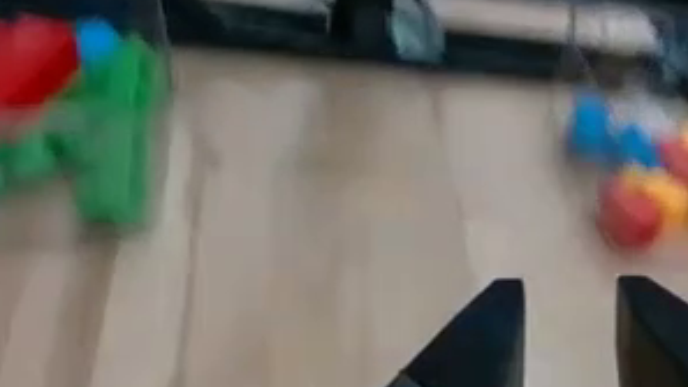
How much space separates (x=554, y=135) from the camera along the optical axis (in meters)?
0.69

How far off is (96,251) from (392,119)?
27.1 centimetres

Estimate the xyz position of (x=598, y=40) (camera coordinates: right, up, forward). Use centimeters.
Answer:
(27.1, 16.4, 76.1)

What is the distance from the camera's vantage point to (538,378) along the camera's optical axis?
0.47 m

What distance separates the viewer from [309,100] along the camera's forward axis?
2.197 feet

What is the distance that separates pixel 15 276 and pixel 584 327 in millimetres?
363

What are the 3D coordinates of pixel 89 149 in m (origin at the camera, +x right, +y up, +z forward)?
(-0.157, 0.028, 0.510)

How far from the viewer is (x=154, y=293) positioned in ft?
1.61

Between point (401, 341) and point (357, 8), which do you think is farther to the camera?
point (357, 8)

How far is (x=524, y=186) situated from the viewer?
0.62 metres

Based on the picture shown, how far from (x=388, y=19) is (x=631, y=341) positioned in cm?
64.0

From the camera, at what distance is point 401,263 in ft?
1.75

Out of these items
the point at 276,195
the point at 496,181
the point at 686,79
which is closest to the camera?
the point at 276,195

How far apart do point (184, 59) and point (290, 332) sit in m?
0.31

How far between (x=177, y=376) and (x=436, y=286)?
0.584ft

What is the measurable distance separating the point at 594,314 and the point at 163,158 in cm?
31.9

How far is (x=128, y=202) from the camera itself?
0.51 metres

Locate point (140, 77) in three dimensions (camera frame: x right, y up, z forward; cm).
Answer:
(-13.2, 7.8, 53.3)

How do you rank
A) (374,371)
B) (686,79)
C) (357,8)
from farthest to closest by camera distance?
(686,79) → (357,8) → (374,371)

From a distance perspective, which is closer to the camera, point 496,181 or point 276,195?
point 276,195

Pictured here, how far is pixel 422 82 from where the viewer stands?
2.365 feet

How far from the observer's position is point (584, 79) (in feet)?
2.27

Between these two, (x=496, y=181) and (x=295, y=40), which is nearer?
(x=496, y=181)
